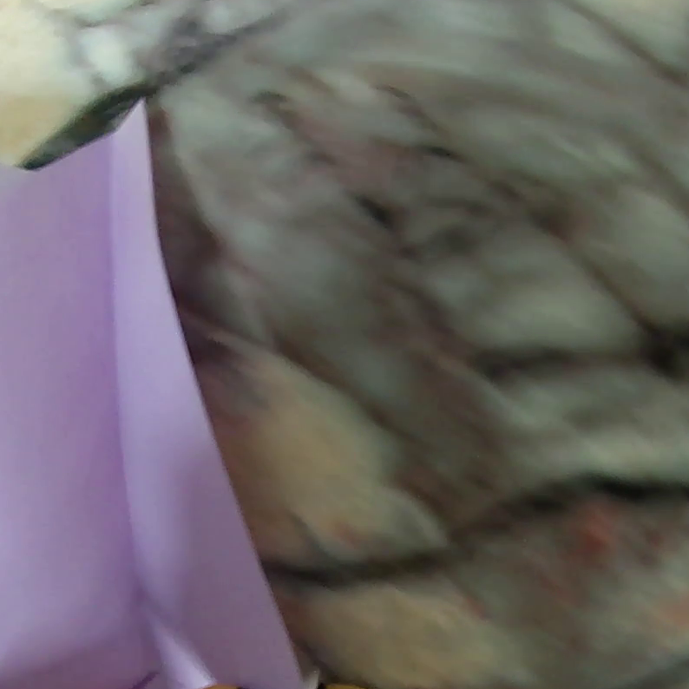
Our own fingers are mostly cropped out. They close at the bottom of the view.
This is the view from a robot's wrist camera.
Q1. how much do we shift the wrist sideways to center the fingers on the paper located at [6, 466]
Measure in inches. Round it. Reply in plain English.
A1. Maybe 2 inches left.

